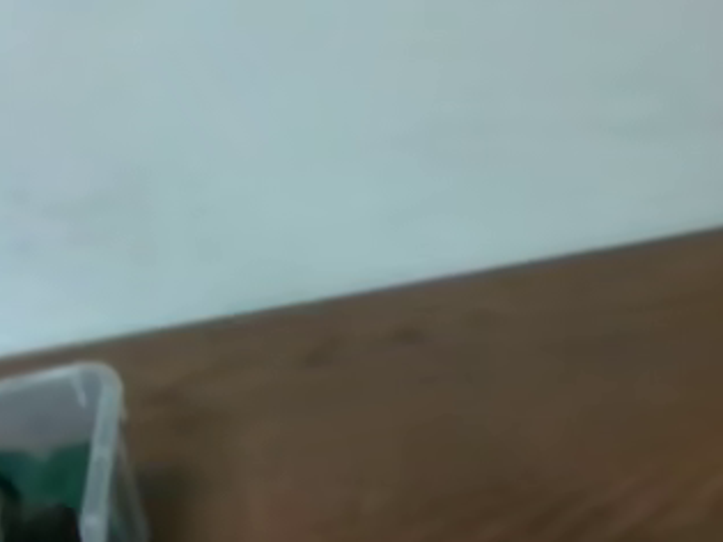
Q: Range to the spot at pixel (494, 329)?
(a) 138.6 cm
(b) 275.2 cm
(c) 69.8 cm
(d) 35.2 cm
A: c
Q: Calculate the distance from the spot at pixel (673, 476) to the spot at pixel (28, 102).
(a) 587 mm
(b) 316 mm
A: a
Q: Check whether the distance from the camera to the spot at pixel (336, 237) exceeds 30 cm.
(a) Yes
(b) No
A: a
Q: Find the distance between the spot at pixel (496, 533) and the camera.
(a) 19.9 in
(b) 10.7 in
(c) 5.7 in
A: a
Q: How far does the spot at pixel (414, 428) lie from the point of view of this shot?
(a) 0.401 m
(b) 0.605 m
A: b
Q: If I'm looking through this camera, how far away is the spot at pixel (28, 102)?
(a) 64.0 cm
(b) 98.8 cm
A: a
